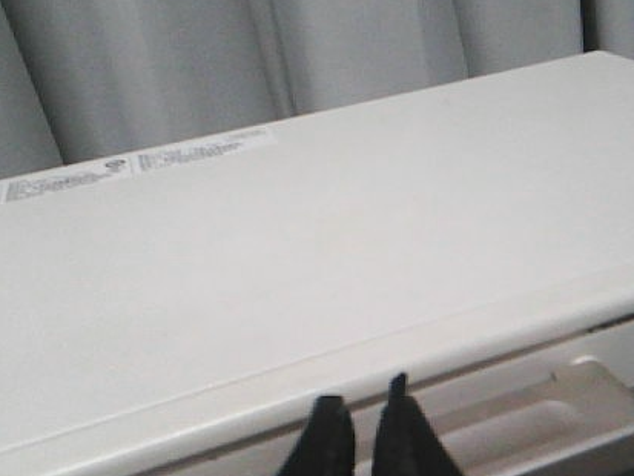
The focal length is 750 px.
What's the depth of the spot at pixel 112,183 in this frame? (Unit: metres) About 0.312 m.
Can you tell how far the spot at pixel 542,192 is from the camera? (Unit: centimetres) About 24.7 cm.
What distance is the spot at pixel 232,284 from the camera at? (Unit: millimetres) About 220 mm.
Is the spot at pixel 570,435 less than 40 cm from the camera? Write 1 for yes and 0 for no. 1
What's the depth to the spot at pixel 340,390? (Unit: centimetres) About 17.1 cm.
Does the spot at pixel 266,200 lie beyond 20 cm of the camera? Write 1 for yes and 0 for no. 1
